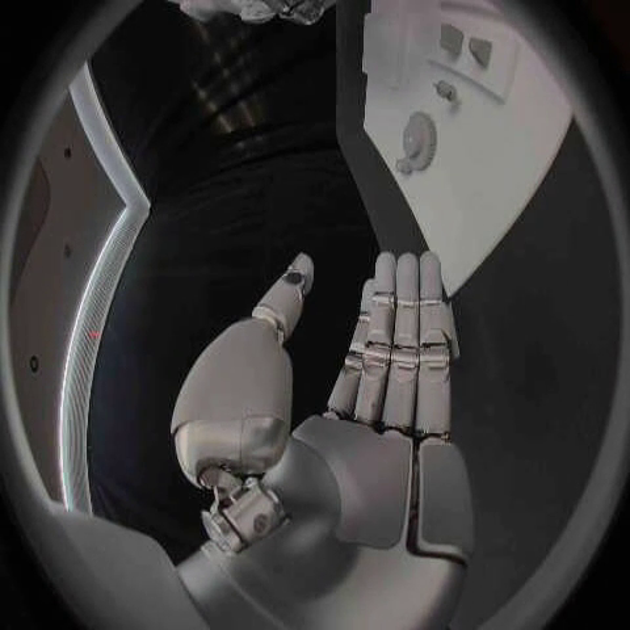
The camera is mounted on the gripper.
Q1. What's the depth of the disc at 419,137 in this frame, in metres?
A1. Roughly 0.149 meters.

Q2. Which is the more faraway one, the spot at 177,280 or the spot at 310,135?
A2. The spot at 310,135.

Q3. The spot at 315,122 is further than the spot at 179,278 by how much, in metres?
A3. Roughly 0.212 meters.

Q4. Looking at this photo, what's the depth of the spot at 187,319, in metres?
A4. Roughly 0.772 meters.

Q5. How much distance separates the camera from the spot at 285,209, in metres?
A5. Roughly 1.002 meters.

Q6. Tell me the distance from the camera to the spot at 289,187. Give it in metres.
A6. Roughly 1.084 meters.

